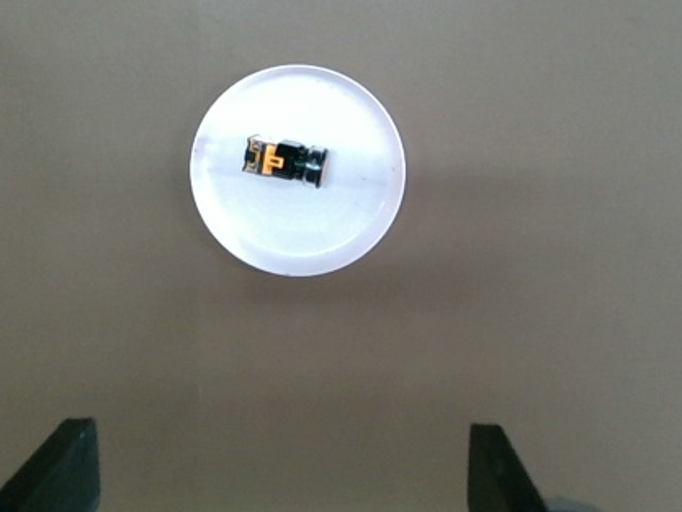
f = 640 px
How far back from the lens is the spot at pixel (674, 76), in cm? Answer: 54.2
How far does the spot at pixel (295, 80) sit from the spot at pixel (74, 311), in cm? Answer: 30.0
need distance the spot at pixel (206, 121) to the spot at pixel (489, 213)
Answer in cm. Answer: 26.4
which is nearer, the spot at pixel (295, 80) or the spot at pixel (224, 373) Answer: spot at pixel (295, 80)
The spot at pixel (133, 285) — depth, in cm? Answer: 58.9
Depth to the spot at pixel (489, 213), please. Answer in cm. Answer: 57.6
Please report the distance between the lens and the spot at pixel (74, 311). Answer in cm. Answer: 59.6
